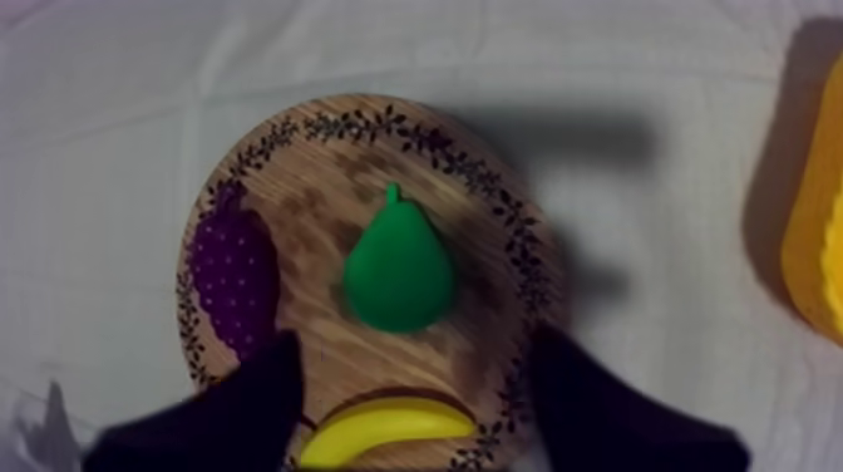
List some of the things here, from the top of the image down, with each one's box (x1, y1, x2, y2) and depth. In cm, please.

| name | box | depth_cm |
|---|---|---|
| yellow object | [782, 59, 843, 345] | 17.8 |
| round wooden plate | [177, 95, 566, 471] | 33.3 |
| green toy pear | [342, 183, 455, 333] | 27.2 |
| purple toy grapes | [188, 183, 280, 362] | 30.6 |
| yellow object | [300, 397, 474, 468] | 29.3 |

